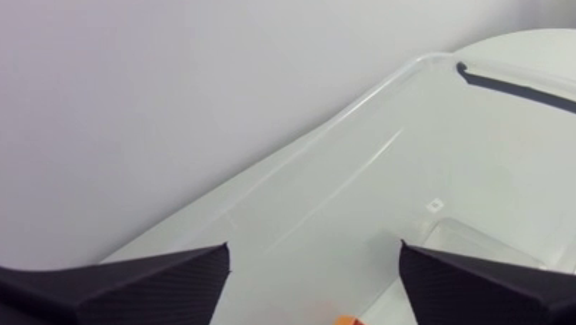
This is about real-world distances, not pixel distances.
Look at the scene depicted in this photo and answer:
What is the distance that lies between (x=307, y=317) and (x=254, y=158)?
13.53 inches

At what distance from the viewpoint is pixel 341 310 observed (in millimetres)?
258

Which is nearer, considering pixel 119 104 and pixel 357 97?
pixel 119 104

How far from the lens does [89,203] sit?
446 mm

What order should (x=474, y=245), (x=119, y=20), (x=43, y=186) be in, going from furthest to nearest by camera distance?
1. (x=43, y=186)
2. (x=119, y=20)
3. (x=474, y=245)

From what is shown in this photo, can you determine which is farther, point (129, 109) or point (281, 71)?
point (281, 71)

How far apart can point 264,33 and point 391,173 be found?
1.022 ft

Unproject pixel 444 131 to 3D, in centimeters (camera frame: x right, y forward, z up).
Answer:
(14.3, 27.1, 2.9)

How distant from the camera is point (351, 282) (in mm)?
255

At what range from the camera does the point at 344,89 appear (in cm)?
55.8

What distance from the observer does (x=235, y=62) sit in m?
0.457

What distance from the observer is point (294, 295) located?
0.722 ft

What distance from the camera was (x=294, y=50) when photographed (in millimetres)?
486

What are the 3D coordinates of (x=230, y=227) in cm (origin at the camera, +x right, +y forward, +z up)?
(-3.3, 18.1, -3.7)

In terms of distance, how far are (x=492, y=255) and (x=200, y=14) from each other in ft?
1.505

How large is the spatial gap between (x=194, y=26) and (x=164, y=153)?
0.636ft

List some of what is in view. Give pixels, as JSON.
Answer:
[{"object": "clear container", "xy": [542, 90]}]

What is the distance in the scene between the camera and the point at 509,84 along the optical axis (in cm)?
19.8
